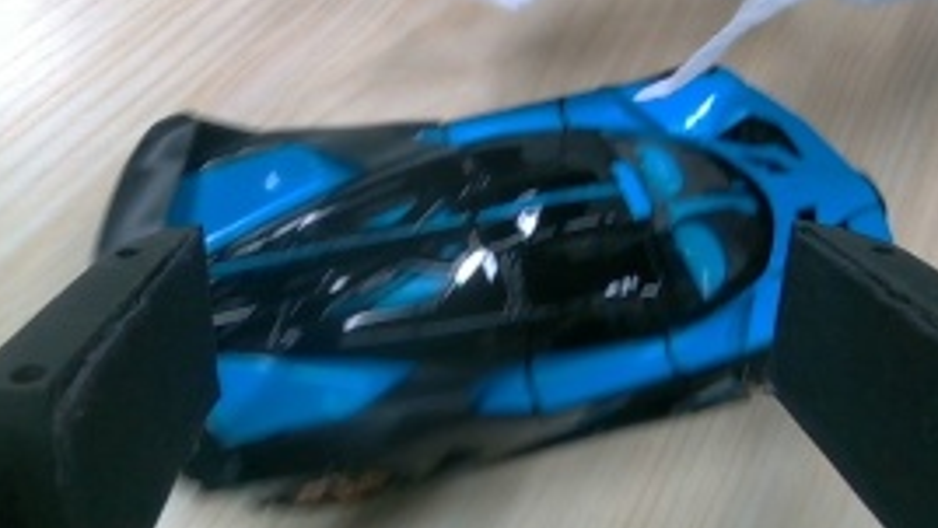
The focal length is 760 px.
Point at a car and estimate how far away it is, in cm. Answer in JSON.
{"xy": [495, 277], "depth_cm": 12.1}
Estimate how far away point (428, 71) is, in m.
0.188
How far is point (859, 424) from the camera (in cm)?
7.5
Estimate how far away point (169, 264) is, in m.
0.079
